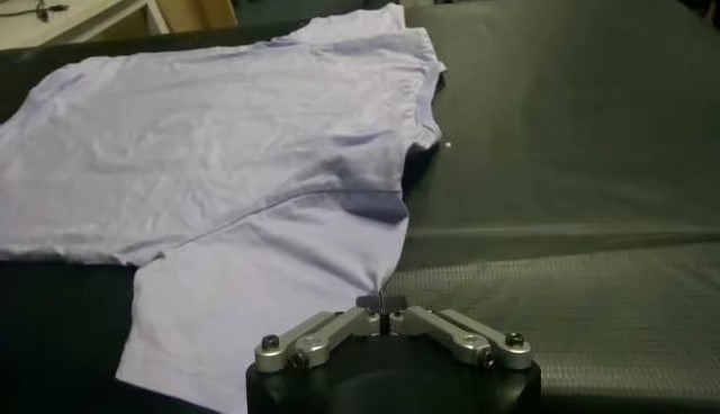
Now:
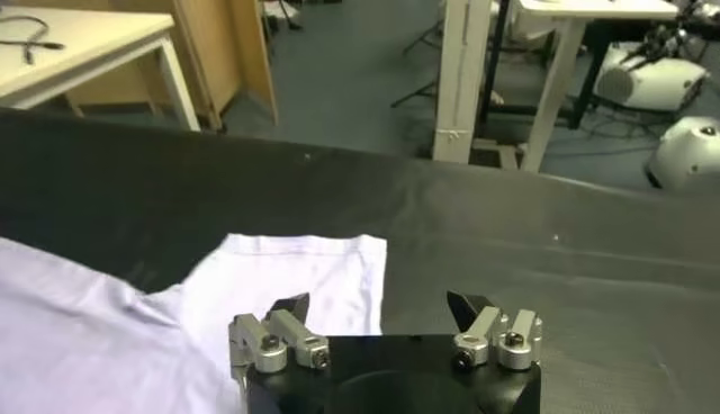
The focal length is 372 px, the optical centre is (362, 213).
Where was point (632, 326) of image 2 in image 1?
[537, 25]
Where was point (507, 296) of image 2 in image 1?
[457, 29]
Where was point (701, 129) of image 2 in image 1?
out of view
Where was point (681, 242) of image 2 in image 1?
out of view
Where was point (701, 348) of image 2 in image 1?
[577, 25]
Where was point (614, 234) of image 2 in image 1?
out of view
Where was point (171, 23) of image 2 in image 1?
out of view
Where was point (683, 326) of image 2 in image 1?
[568, 19]
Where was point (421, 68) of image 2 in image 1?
out of view
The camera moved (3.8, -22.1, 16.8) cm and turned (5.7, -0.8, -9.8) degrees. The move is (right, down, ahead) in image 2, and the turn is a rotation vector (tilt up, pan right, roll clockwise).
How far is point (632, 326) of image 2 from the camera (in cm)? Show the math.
Match in image 1: (537, 25)
Lens distortion: small
Corrected for the turn = (537, 25) rotated by (-5.7, 0.8, 9.8) degrees = (562, 99)
Parallax in y = 99 − 326 = -227 px
Pixels from centre = 99 − 213 = -114 px
Depth = (focal length × move down − pixels from centre × move ahead) / parallax = (372 × (-22.1) − (-114) × 16.8) / (-227) = (-8221.2 − (-1915.2)) / (-227) = -6306 / (-227) = 27.8 cm
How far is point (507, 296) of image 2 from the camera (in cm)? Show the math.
Match in image 1: (457, 29)
Lens distortion: small
Corrected for the turn = (457, 29) rotated by (-5.7, 0.8, 9.8) degrees = (484, 90)
Parallax in y = 90 − 296 = -206 px
Pixels from centre = 90 − 213 = -123 px
Depth = (focal length × move down − pixels from centre × move ahead) / parallax = (372 × (-22.1) − (-123) × 16.8) / (-206) = (-8221.2 − (-2066.4)) / (-206) = -6154.8 / (-206) = 29.9 cm
